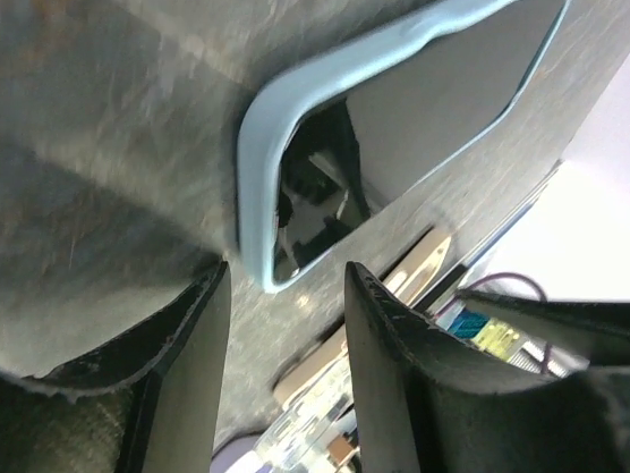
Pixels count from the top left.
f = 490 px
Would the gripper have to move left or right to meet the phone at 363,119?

Pretty sure it's right.

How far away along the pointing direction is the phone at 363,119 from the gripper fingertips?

Something like 17 mm.

